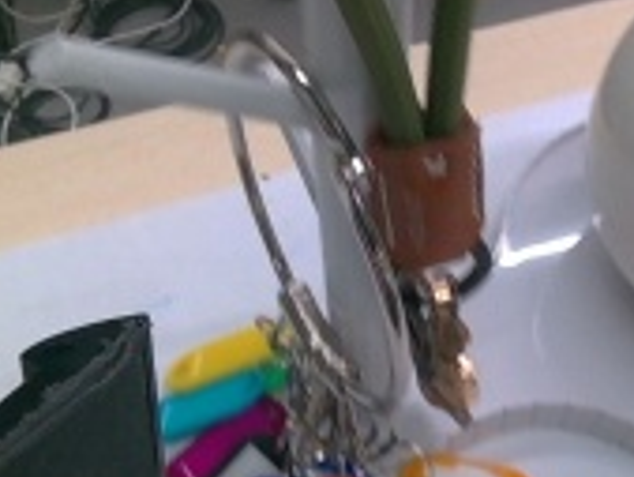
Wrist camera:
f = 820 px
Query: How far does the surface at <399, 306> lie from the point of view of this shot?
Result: 19.4 cm
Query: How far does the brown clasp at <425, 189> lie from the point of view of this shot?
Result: 15.6 cm
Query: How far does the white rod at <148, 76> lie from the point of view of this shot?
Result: 13.7 cm
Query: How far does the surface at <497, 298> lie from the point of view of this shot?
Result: 28.2 cm
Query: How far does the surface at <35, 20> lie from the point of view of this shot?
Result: 148.5 cm
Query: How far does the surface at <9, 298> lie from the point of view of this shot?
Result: 31.3 cm
